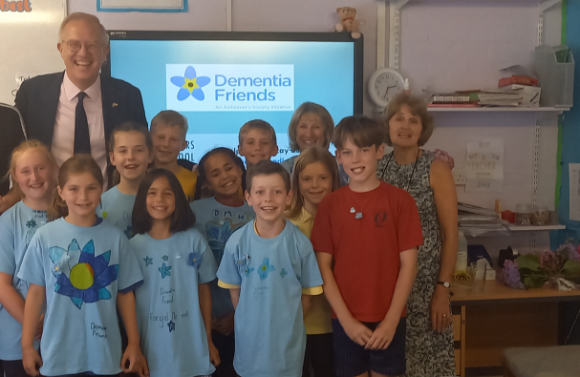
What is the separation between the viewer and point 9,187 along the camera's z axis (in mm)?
2444

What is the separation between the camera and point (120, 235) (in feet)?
6.70

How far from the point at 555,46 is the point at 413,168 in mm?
1753

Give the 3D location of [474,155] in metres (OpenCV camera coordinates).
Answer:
(1.09, -0.20, 3.61)

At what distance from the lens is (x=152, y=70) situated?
3.21m

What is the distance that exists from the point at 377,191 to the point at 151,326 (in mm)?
917

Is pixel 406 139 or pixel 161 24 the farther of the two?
pixel 161 24

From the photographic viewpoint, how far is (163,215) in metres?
2.08

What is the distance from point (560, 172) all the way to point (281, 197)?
2316 millimetres

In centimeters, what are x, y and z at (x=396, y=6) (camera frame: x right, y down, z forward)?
(60, -103, 347)

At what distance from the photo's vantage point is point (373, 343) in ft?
6.75

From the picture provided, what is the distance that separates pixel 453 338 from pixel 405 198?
2.76 feet

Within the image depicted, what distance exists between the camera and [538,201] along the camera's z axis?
3.70 meters

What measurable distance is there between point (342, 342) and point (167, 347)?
1.99ft

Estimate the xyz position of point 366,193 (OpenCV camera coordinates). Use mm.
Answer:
(267, 17, 2127)

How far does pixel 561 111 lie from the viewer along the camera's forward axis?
3.42 m

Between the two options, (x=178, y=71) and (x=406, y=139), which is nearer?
(x=406, y=139)

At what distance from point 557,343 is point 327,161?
1.97 metres

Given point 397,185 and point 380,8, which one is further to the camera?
point 380,8

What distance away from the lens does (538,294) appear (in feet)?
9.90

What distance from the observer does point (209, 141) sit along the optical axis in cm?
329
